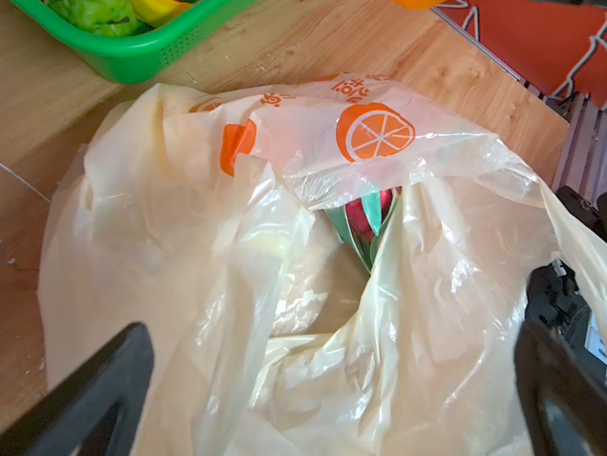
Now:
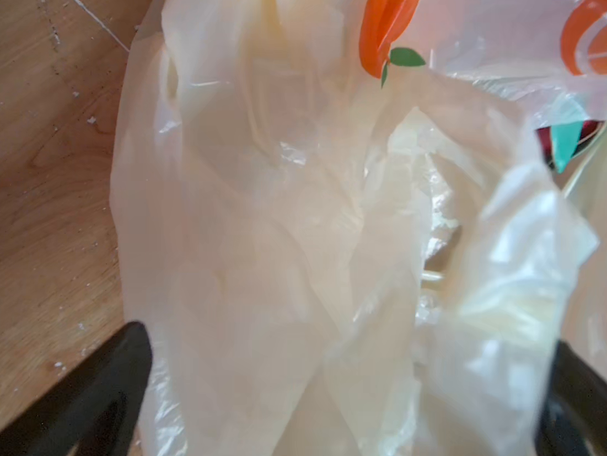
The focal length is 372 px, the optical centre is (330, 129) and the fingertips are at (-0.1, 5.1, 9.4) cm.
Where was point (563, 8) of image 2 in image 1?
[331, 125]
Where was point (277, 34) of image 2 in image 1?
[165, 162]
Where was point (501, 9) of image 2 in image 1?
[302, 130]
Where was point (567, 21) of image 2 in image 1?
[335, 132]
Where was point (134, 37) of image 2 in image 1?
[55, 190]
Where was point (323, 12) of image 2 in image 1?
[197, 145]
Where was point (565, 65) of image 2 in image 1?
[344, 157]
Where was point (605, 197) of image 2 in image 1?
[402, 243]
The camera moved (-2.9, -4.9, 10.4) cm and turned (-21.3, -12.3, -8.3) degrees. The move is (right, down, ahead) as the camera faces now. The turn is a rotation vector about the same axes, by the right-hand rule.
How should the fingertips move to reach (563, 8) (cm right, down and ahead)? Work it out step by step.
Match in image 1: (331, 125)
Lens distortion: small
Corrected for the turn = (331, 125) rotated by (21.3, 12.3, 8.3) degrees = (428, -16)
Shift in x = 428 − 563 = -135 px
Pixels from centre = 428 − 330 = 98 px
Depth = (focal length × move right − pixels from centre × move ahead) / shift = (372 × (-2.9) − 98 × 10.4) / (-135) = (-1078.8 − 1019.2) / (-135) = -2098 / (-135) = 15.5 cm
Right of the camera ≈ 9.7 cm
Down from the camera ≈ -4.7 cm
Offset = (right, down, depth) − fingertips = (9.7, -4.7, 15.5) − (-0.1, 5.1, 9.4) = (9.8, -9.8, 6.1) cm
If I closed now, would that point be between the fingertips? no
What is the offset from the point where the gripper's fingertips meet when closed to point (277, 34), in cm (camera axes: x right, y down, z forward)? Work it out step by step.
Match in image 1: (165, 162)
Lens distortion: small, but non-square pixels can throw off triangulation
Depth by eye ≈ 16.7 cm
Right of the camera ≈ -2.4 cm
Down from the camera ≈ -4.0 cm
Offset = (right, down, depth) − fingertips = (-2.4, -4.0, 16.7) − (-0.1, 5.1, 9.4) = (-2.3, -9.1, 7.3) cm
If I closed now, would that point be between the fingertips? no
